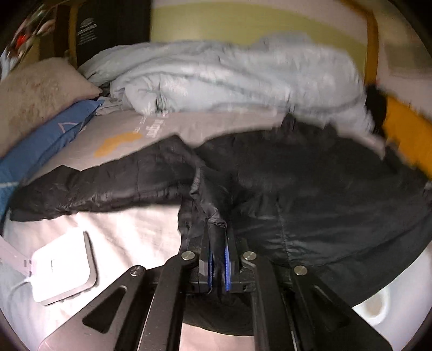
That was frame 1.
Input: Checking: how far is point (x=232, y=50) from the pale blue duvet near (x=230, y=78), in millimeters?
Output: about 221 mm
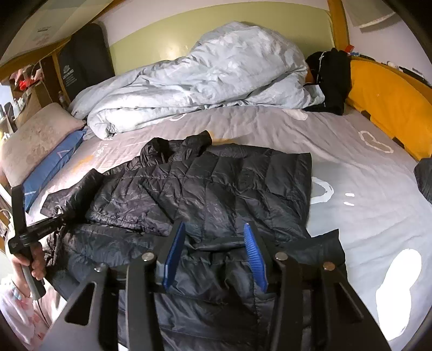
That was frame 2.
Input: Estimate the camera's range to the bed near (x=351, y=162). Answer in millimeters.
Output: about 262 mm
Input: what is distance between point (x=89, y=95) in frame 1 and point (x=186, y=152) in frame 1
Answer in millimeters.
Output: about 639 mm
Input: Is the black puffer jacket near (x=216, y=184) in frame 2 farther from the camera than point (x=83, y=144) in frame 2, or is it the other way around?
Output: point (x=83, y=144) in frame 2
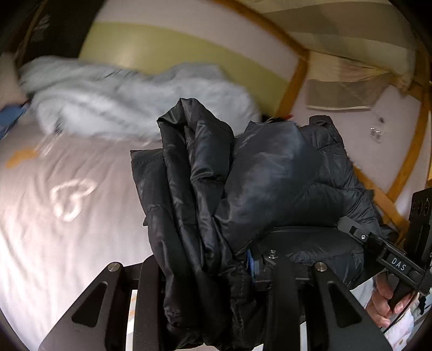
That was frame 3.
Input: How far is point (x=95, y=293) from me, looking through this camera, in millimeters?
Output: about 43 mm
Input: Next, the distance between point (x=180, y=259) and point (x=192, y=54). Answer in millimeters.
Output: about 1039 mm
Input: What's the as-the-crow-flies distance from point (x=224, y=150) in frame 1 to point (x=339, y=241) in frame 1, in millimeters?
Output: about 242 mm
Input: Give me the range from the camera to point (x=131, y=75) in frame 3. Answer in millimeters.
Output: about 579 mm
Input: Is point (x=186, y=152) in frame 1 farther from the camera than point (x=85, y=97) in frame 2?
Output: no
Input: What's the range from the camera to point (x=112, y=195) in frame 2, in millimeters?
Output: about 312 mm
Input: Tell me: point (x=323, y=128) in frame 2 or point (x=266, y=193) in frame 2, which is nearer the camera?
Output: point (x=266, y=193) in frame 2
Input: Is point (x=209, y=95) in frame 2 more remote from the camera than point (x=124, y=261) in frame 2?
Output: yes
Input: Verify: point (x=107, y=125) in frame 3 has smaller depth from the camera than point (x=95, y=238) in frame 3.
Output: no
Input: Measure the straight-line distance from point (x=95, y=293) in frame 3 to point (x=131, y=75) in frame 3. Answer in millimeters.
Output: about 820 mm
